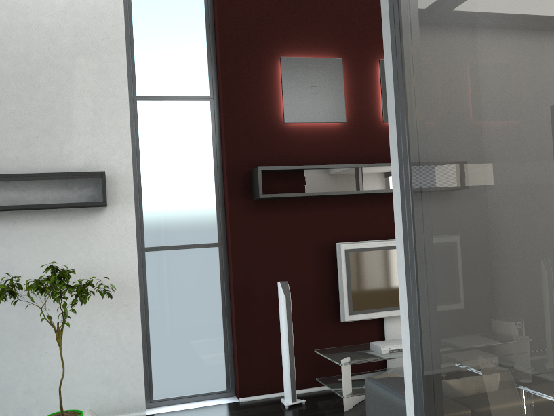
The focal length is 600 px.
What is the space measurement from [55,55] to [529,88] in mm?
5244

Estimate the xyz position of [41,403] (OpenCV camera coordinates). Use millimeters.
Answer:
(-2116, 1758, 5454)

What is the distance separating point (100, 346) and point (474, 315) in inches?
189

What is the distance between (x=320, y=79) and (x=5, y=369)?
408cm

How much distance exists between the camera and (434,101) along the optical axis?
1.56 m

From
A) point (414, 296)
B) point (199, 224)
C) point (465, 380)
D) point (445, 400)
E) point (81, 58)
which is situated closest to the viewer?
point (465, 380)

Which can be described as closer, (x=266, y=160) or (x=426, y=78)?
(x=426, y=78)

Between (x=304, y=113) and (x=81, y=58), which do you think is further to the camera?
(x=304, y=113)

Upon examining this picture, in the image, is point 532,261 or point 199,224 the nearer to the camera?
point 532,261

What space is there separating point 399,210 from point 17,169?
4621 millimetres

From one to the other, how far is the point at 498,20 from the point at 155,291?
5122 millimetres

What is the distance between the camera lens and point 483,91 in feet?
4.44

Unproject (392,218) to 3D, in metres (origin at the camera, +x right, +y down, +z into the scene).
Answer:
(1.25, 0.11, 6.45)

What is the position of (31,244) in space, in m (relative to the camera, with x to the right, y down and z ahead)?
(-2.22, 0.33, 5.50)

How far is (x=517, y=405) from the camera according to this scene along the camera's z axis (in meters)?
1.28

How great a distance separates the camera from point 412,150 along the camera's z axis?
169 centimetres

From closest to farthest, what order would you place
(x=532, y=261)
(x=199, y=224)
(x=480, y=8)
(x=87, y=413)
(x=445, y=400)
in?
(x=532, y=261)
(x=480, y=8)
(x=445, y=400)
(x=87, y=413)
(x=199, y=224)

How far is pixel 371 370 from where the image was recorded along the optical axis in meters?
6.30

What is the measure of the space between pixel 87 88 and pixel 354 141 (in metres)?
2.72

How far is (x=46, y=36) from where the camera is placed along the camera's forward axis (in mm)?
5625

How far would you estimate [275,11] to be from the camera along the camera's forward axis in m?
6.22

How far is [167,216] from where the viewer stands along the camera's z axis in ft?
19.8

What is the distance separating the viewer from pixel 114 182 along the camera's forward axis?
18.8 feet
